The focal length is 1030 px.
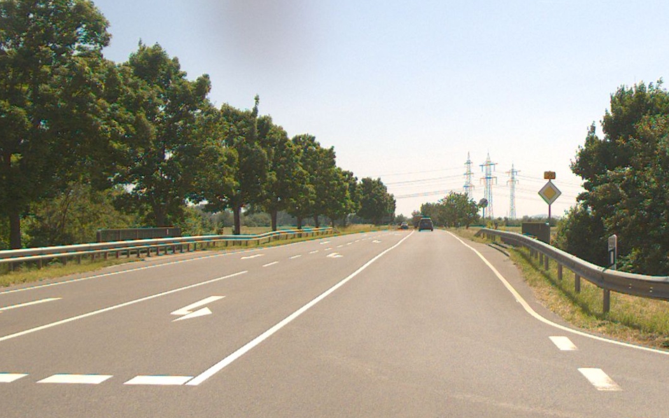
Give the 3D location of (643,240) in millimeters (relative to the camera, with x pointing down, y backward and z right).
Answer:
(1130, -37623, 11588)

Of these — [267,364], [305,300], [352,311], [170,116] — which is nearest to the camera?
[267,364]

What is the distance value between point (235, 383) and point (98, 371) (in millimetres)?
1754

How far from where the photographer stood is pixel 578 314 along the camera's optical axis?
1607 centimetres

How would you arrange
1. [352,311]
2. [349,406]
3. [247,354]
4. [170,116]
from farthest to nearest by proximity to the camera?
1. [170,116]
2. [352,311]
3. [247,354]
4. [349,406]

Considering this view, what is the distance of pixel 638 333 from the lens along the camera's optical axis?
13.6m

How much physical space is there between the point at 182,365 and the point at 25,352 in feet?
6.92

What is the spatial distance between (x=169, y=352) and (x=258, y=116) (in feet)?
193

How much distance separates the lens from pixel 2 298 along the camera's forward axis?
842 inches

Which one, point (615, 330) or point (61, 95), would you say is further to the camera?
point (61, 95)

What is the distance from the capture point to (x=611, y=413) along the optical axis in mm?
8140

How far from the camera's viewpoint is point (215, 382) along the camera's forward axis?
9968mm

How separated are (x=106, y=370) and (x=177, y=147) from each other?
41676 millimetres

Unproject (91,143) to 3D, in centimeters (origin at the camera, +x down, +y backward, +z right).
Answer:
(-218, -3710, -845)

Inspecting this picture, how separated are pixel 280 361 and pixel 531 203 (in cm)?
2514

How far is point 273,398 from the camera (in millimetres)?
8955

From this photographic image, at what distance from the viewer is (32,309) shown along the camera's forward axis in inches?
719

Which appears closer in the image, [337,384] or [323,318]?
[337,384]

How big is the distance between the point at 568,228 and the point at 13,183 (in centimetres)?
3372

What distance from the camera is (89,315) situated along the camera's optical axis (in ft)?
54.6

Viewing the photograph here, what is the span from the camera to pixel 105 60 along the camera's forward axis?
37.1 m

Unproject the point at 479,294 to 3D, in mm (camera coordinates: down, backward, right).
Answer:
(1686, -20902, 2969)

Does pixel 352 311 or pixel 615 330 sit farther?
pixel 352 311
